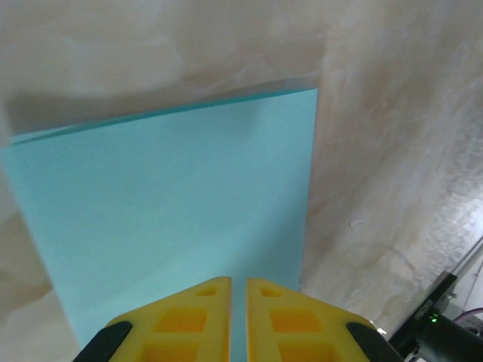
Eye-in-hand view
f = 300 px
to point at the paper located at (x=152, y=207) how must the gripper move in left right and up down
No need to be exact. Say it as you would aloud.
Left twenty-seven millimetres, then up twenty-six millimetres
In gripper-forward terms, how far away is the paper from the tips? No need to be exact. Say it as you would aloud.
Nine millimetres
